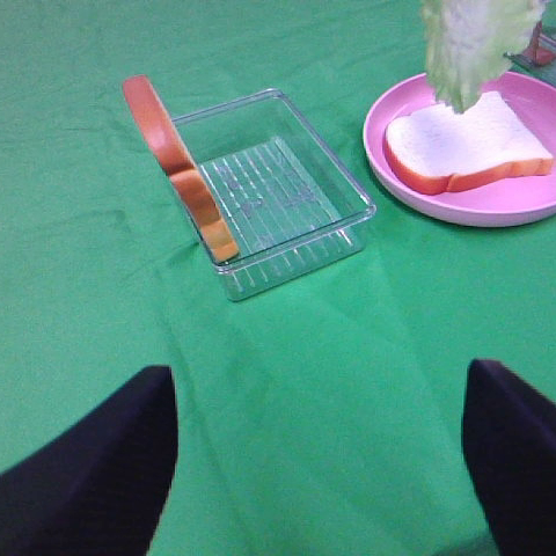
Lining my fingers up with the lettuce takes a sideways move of 11.1 cm right.
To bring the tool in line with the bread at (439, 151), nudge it right.
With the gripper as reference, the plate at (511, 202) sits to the right.
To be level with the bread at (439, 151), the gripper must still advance 40.8 cm.
